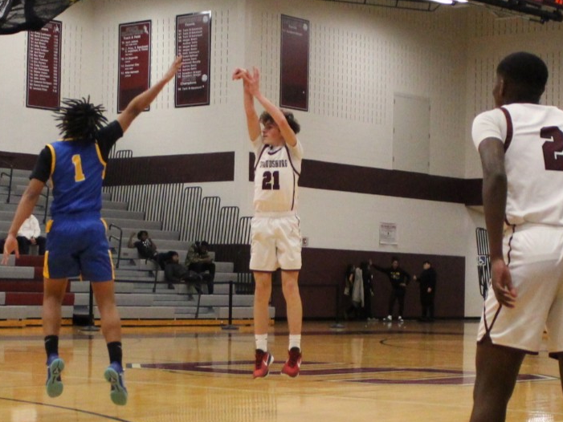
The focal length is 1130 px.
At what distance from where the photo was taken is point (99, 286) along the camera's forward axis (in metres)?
7.03

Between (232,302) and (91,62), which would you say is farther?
(91,62)

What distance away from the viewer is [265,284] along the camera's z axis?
956 cm

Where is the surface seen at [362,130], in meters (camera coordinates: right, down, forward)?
(2.10, -2.09, 29.24)

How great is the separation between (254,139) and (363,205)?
64.6 ft

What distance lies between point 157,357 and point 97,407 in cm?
500

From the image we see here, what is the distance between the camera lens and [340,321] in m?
27.5

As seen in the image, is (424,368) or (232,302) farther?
(232,302)

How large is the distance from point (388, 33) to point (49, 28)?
890 cm

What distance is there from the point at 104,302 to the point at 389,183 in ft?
76.3

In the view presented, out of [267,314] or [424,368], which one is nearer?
[267,314]

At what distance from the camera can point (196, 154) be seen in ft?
88.9

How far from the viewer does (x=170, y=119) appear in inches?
1080

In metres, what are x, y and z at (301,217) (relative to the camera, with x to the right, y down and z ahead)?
(0.49, 0.15, 27.33)

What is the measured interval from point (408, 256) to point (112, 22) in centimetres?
1001

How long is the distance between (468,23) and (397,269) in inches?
327

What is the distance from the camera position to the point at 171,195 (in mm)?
27252

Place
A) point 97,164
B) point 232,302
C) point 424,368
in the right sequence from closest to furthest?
1. point 97,164
2. point 424,368
3. point 232,302

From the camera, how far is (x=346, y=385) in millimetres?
9169

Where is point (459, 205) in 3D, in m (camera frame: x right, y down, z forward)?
(5.10, -0.15, 32.31)

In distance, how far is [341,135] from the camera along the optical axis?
28613mm

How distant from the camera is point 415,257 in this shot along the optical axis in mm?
30918

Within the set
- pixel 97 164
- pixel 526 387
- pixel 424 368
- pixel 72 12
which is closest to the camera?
pixel 97 164
